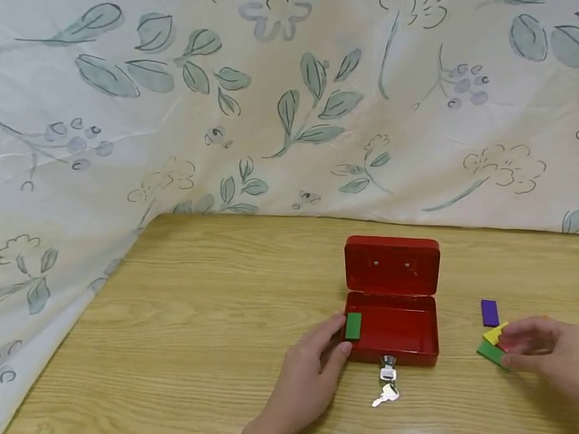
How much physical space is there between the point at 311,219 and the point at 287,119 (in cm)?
22.1

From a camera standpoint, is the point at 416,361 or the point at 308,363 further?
the point at 416,361

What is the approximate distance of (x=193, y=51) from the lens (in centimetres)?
53.8

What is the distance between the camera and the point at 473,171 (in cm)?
61.8

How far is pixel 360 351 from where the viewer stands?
53.1cm

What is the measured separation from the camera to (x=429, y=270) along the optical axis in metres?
0.512

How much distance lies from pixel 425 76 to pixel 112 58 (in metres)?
0.406

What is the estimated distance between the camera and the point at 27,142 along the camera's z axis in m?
0.483

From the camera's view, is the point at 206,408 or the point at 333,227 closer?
the point at 206,408

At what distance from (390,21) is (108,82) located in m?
0.366

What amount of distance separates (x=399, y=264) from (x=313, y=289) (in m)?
0.153

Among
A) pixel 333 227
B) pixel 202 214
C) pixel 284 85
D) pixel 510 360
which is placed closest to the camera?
pixel 510 360

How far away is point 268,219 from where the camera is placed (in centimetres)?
77.0

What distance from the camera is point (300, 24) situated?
0.531 meters

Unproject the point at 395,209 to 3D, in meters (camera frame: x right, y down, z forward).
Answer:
(0.195, -0.014, 0.703)

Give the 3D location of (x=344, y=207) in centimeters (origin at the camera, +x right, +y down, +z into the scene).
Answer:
(10.3, -2.0, 72.9)

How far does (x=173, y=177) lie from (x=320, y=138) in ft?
0.861

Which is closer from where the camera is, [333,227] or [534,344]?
[534,344]

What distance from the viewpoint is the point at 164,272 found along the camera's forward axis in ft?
2.283

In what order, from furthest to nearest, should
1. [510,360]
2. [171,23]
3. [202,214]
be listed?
[202,214] → [171,23] → [510,360]

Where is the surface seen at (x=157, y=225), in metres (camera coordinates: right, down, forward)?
(-0.250, 0.017, 0.804)

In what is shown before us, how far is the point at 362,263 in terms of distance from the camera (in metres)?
0.548

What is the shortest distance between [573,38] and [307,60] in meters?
0.360
